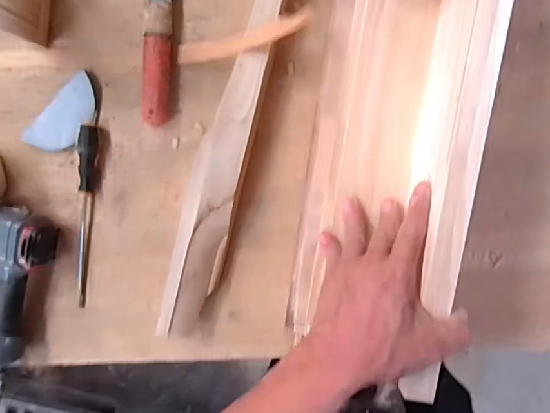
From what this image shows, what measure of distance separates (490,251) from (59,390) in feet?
4.129

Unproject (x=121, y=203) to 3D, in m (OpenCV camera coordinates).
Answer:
(-0.196, -0.002, 0.583)

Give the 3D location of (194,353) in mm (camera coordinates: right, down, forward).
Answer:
(-104, 190, 579)

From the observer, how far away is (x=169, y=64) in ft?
1.809

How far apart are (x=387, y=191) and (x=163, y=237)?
0.948ft

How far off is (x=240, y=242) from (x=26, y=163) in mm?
295

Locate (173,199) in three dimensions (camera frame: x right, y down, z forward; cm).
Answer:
(-12.8, -0.8, 57.8)

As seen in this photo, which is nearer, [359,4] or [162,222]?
[359,4]

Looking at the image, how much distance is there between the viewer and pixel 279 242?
0.564 metres

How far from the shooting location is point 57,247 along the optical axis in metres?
0.584

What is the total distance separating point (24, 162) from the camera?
59.2 cm

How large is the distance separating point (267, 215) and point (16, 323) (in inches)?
13.76

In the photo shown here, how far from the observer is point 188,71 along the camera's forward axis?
1.828ft

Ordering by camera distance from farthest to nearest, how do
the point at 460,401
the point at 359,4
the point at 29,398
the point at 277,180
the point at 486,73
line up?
the point at 29,398 > the point at 460,401 > the point at 277,180 > the point at 359,4 > the point at 486,73

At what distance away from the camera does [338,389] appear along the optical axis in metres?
0.334

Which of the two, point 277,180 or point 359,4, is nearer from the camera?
point 359,4

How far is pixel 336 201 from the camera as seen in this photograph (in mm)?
456

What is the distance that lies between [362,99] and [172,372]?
42.40 inches

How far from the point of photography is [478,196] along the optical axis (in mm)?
529

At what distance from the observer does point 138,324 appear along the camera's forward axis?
0.579 m

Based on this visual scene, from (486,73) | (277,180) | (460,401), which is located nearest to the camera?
(486,73)

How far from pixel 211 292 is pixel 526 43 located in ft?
1.509

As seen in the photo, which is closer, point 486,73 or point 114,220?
point 486,73
